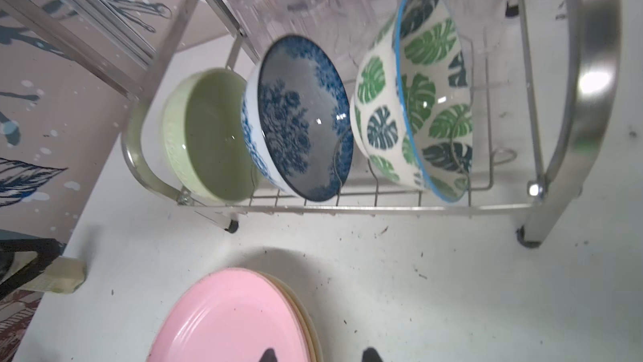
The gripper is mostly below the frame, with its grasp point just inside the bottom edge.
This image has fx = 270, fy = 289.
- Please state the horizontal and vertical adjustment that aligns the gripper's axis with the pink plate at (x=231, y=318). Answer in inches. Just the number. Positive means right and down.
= [-3.5, 5.2]
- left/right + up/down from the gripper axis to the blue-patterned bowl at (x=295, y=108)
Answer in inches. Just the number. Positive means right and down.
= [-0.8, -2.0]
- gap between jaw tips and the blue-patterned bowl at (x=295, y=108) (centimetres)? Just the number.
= 21.3
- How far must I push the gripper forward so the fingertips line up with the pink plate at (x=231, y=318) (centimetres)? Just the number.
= 13.9
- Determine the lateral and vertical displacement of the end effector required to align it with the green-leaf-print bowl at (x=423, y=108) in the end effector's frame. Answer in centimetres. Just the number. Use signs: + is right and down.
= [8.7, -5.6]
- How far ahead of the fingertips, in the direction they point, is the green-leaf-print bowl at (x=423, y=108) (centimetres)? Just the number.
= 16.8
